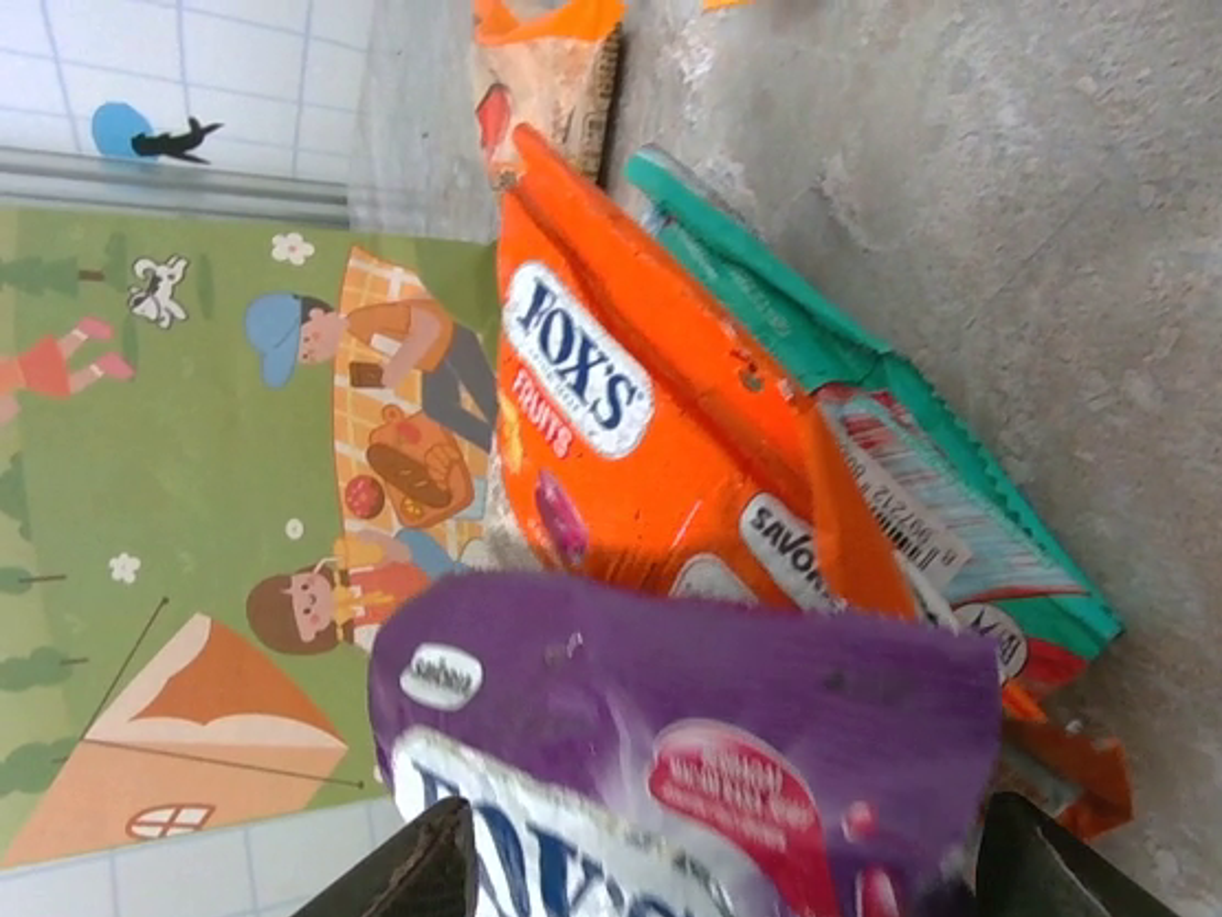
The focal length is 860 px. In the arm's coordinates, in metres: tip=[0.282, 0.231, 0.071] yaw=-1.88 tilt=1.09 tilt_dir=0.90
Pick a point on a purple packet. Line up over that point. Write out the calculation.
Purple packet: pixel (662, 759)
Where the gripper would land: (730, 843)
Offset right in the picture ~ -0.010 m
Offset up in the picture ~ 0.006 m
Picture right, in the arm's axes = (cos(yaw), sin(yaw)) = (cos(-1.88), sin(-1.88)) = (-0.304, -0.953)
Picture up, in the arm's axes = (-sin(yaw), cos(yaw)) = (0.953, -0.304)
Move = offset right * picture right + offset up * picture up = -0.010 * (-0.304, -0.953) + 0.006 * (0.953, -0.304) = (0.009, 0.008) m
Goal = tip + move = (0.282, 0.231) + (0.009, 0.008) = (0.291, 0.239) m
Length of the move = sqrt(0.009**2 + 0.008**2) = 0.012 m
Lined up before the move (within 0.02 m)? 0.012 < 0.02, so yes
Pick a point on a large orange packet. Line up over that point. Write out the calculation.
Large orange packet: pixel (671, 467)
Where the gripper would land: (730, 843)
Offset right in the picture ~ -0.035 m
Offset up in the picture ~ 0.039 m
Picture right, in the arm's axes = (cos(yaw), sin(yaw)) = (cos(-1.88), sin(-1.88)) = (-0.304, -0.953)
Picture up, in the arm's axes = (-sin(yaw), cos(yaw)) = (0.953, -0.304)
Move = offset right * picture right + offset up * picture up = -0.035 * (-0.304, -0.953) + 0.039 * (0.953, -0.304) = (0.048, 0.021) m
Goal = tip + move = (0.282, 0.231) + (0.048, 0.021) = (0.330, 0.252) m
Length of the move = sqrt(0.048**2 + 0.021**2) = 0.052 m
Lined up before the move (within 0.02 m)? 0.052 >= 0.02, so no
